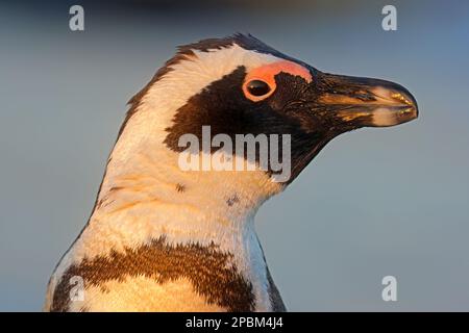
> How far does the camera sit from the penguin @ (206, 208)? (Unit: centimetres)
78.8cm.
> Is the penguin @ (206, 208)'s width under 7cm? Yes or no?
No.
